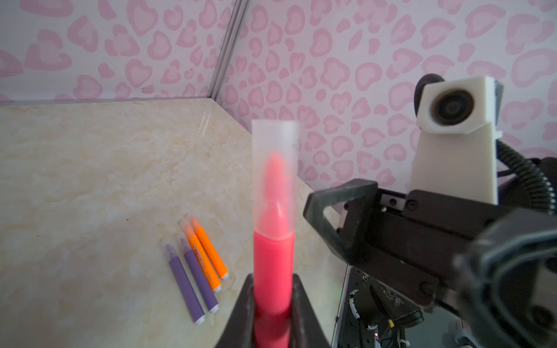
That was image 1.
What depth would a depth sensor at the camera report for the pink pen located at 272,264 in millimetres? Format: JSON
{"value_mm": 72}
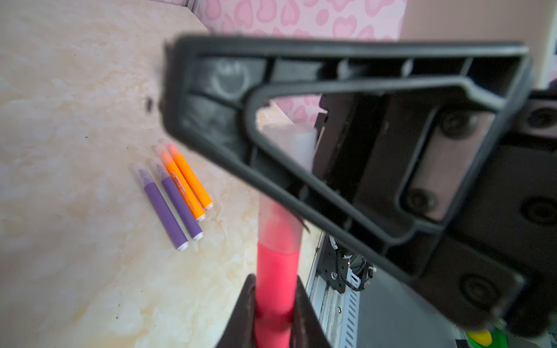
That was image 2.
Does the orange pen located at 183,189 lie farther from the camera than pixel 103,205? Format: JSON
{"value": true}
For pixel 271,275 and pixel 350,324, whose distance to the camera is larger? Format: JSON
{"value": "pixel 350,324"}
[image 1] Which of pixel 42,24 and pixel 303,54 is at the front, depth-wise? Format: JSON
{"value": "pixel 42,24"}
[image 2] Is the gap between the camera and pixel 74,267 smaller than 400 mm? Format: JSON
{"value": true}
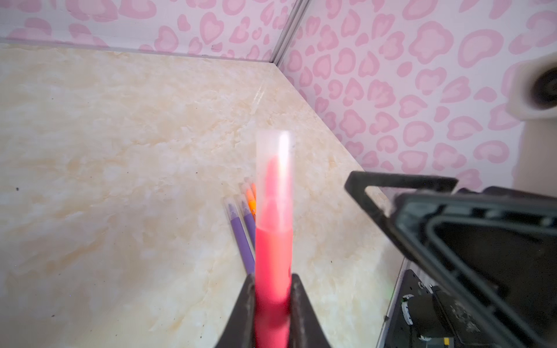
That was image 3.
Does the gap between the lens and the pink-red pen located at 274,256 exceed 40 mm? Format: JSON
{"value": true}
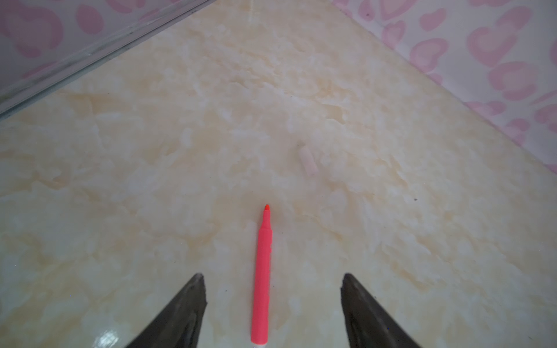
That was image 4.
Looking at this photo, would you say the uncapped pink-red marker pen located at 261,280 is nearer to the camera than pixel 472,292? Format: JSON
{"value": true}
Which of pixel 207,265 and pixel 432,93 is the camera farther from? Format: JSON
{"value": "pixel 432,93"}
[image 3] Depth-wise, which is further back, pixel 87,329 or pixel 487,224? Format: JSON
{"value": "pixel 87,329"}
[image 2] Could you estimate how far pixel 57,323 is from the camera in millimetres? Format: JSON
{"value_mm": 177}
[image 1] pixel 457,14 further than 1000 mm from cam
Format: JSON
{"value": false}
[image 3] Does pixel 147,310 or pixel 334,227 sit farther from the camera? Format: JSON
{"value": "pixel 334,227"}
